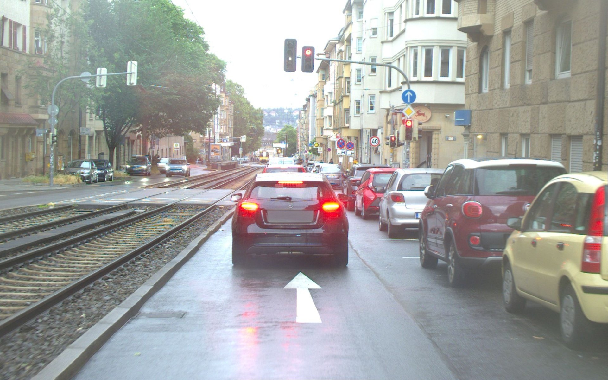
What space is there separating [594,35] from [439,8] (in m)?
36.3

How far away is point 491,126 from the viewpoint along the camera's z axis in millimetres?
36955

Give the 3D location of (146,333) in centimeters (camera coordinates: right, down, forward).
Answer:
(-145, 137, 1014)

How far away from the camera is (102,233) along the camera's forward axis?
2260 centimetres

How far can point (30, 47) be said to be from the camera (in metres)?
66.7

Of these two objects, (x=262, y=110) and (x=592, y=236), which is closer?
(x=592, y=236)

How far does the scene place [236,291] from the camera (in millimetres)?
13340

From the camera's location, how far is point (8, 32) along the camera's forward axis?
61.1 m

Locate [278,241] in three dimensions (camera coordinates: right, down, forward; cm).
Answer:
(-34, 79, 1559)

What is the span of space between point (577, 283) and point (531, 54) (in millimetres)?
22795

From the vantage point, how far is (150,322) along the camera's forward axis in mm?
10618

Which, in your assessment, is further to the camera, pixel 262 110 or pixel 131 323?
pixel 262 110

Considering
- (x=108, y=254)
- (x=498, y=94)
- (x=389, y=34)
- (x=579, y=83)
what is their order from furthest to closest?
(x=389, y=34), (x=498, y=94), (x=579, y=83), (x=108, y=254)

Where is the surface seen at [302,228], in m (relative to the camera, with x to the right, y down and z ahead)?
(0.01, 0.61, 15.69)

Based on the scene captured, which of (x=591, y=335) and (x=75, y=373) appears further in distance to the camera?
(x=591, y=335)

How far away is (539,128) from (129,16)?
53673mm

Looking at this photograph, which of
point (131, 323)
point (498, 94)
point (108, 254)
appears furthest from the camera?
point (498, 94)

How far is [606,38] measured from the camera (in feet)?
77.2

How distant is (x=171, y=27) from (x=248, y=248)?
6457cm

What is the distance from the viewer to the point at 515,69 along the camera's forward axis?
33.9 metres

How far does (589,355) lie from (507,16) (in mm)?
27093

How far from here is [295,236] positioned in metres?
15.7

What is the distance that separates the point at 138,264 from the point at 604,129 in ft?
38.0
